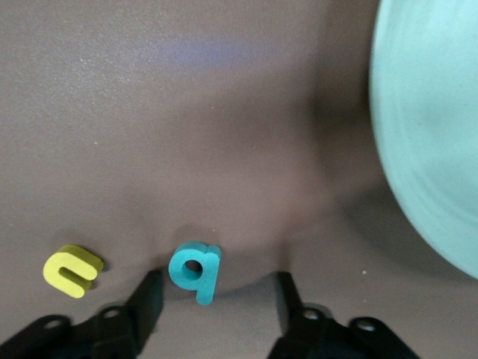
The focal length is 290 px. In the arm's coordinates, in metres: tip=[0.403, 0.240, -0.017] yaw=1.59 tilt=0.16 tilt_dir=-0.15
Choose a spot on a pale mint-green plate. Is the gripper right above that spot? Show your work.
Pale mint-green plate: pixel (423, 66)
Where the gripper would land: (221, 286)
Offset right in the image ~ 0.085 m
Offset up in the image ~ 0.113 m
Image right, in the arm's axes = (cos(yaw), sin(yaw)) = (cos(1.59), sin(1.59)) = (-0.019, 1.000)
Image up, in the arm's axes = (-sin(yaw), cos(yaw)) = (-1.000, -0.019)
Move = offset right * image right + offset up * image up = 0.085 * (-0.019, 1.000) + 0.113 * (-1.000, -0.019) = (-0.115, 0.083) m
Target = tip + move = (0.403, 0.240) + (-0.115, 0.083) = (0.288, 0.323) m
Distance to move = sqrt((-0.115)**2 + 0.083**2) = 0.142 m
Lined up (within 0.02 m)? 0.142 >= 0.02, so no
